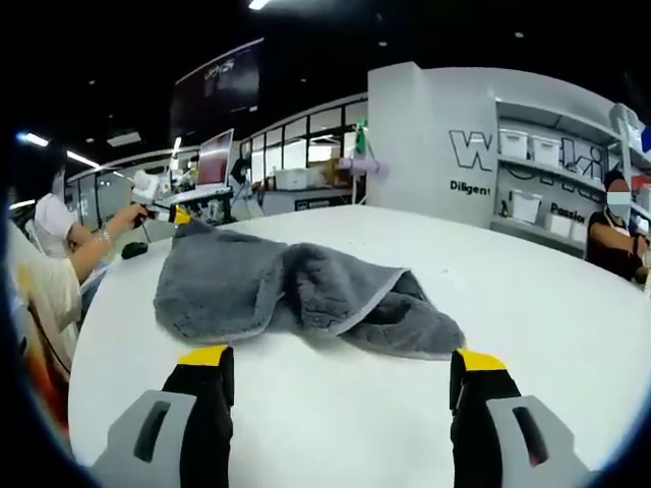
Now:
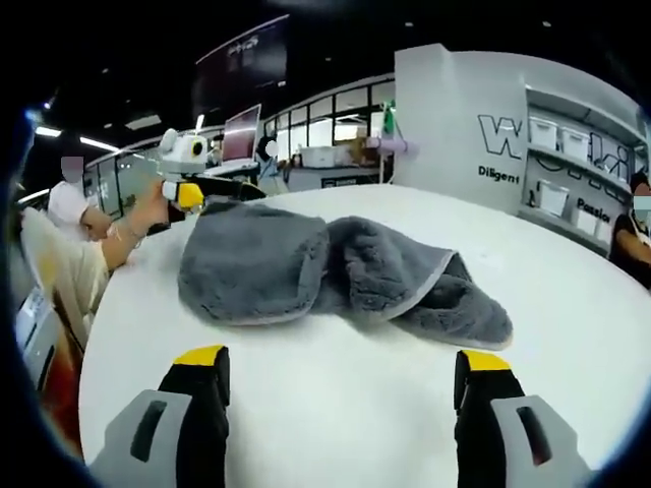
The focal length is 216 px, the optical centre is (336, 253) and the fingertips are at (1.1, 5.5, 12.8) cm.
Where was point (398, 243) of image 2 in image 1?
[347, 265]
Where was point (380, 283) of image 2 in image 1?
[325, 303]
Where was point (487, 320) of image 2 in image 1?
[435, 333]
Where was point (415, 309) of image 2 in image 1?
[360, 325]
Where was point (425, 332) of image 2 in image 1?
[371, 346]
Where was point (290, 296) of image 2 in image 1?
[248, 316]
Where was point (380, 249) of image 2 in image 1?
[328, 272]
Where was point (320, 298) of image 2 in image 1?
[276, 317]
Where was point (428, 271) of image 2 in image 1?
[374, 291]
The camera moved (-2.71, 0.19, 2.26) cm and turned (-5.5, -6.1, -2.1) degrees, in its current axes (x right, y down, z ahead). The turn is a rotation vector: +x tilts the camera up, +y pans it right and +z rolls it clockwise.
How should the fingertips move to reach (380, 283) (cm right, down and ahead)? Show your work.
In image 1: (325, 303)
Lens distortion: small
With the camera's turn undone = (325, 303) rotated by (5.5, 6.1, 2.1) degrees = (347, 282)
Shift in x = 347 - 380 = -33 px
Pixels from centre = 347 - 336 = 11 px
Depth = (focal length · move right - pixels from centre · move ahead) / shift = (216 · (-2.71) - 11 · 2.26) / (-33) = (-585.36 - 24.86) / (-33) = -610.22 / (-33) = 18.5 cm
Right of the camera = (x - centre x) · depth / focal length = (380 - 336) · 18.5 / 216 = 3.8 cm
Down from the camera = (y - centre y) · depth / focal length = (283 - 253) · 18.5 / 216 = 2.6 cm
Offset = (right, down, depth) - fingertips = (3.8, 2.6, 18.5) - (1.1, 5.5, 12.8) = (2.7, -2.9, 5.7) cm
Between the fingers? no
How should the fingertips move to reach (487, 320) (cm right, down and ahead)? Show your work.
In image 1: (435, 333)
Lens distortion: too large to triangulate
Depth ≈ 15.6 cm
Right of the camera ≈ 13.9 cm
Down from the camera ≈ 6.2 cm
Offset = (right, down, depth) - fingertips = (13.9, 6.2, 15.6) - (1.1, 5.5, 12.8) = (12.8, 0.7, 2.8) cm
Between the fingers? no
